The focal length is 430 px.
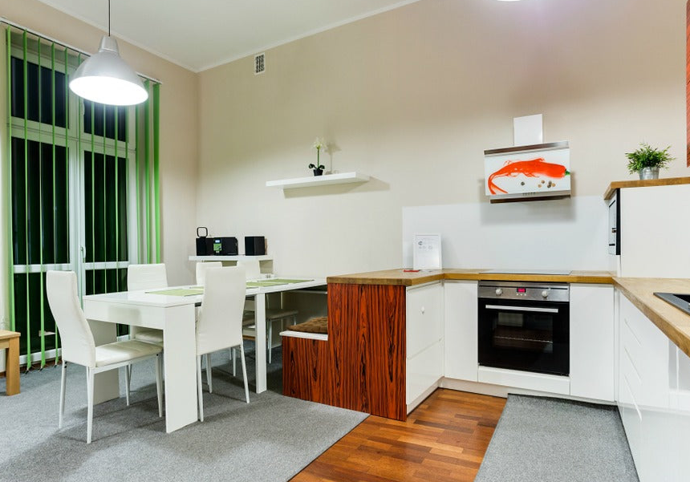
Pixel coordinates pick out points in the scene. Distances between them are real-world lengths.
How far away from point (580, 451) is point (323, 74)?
385 cm

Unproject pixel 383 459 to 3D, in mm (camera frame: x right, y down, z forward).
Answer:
(189, 1050, 2064)

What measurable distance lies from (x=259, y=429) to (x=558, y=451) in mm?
1567

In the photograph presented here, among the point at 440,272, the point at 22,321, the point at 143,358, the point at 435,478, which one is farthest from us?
the point at 22,321

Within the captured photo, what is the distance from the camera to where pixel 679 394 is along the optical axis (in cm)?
109

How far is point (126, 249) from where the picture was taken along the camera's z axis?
450cm

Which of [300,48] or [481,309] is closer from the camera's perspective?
[481,309]

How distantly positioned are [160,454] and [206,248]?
309 cm

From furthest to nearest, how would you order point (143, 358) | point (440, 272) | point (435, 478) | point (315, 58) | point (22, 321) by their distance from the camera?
point (315, 58), point (22, 321), point (440, 272), point (143, 358), point (435, 478)

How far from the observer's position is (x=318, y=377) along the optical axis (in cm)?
281

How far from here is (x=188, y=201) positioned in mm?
5289

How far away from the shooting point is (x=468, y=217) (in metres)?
3.54

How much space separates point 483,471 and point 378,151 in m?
2.86

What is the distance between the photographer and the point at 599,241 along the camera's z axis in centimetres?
306

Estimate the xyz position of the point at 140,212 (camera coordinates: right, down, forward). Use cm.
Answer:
(-223, -31, 468)

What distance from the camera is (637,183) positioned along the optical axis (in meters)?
2.36

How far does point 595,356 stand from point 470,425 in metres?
0.89

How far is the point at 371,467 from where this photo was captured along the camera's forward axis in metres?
2.00

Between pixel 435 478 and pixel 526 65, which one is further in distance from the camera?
pixel 526 65

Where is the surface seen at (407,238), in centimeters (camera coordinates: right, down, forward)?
(57, -2, 384)

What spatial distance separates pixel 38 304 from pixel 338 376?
281 cm

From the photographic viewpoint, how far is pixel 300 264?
14.9 feet

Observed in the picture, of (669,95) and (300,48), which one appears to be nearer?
(669,95)
